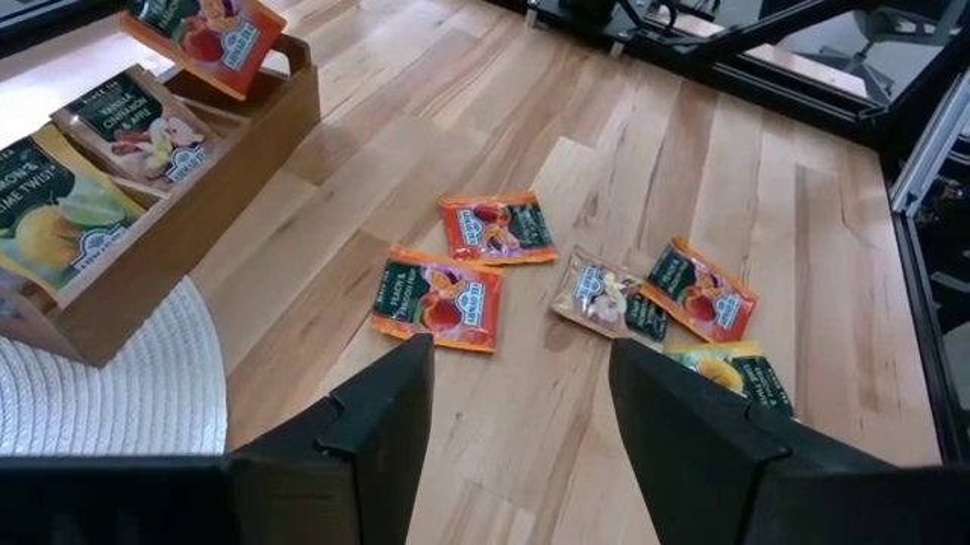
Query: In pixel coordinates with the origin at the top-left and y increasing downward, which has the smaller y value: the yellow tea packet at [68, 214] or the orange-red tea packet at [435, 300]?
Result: the yellow tea packet
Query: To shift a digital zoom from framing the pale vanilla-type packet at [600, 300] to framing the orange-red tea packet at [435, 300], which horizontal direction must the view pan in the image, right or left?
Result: left
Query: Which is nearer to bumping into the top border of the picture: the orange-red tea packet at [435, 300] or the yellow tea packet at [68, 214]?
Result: the yellow tea packet
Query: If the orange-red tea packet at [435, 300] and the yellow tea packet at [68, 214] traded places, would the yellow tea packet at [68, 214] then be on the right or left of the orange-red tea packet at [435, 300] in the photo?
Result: right
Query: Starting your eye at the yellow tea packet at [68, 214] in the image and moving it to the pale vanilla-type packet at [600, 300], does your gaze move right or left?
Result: right
